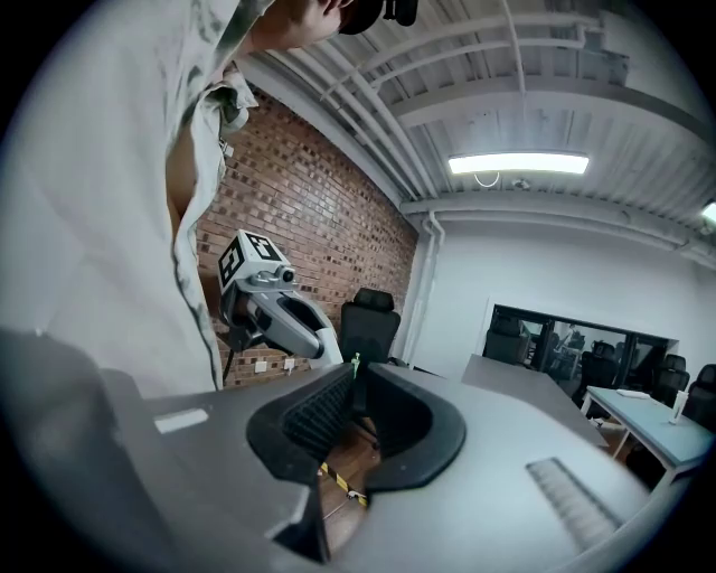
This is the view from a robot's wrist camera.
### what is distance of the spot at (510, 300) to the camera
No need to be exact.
1.7m.

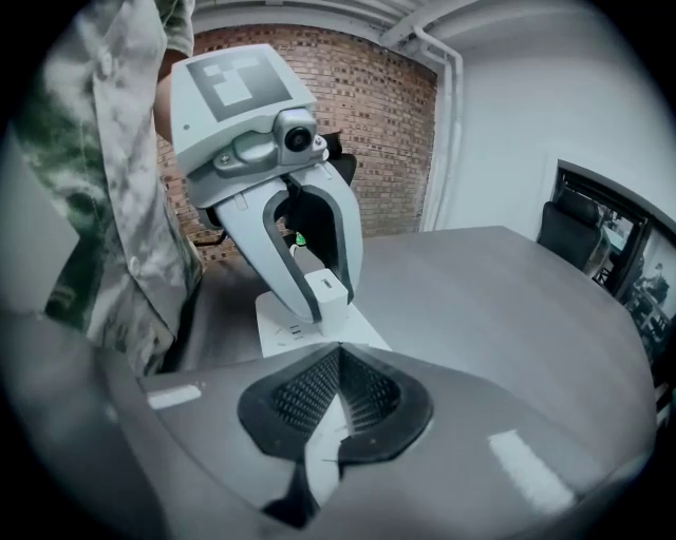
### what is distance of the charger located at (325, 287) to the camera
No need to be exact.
0.1m.

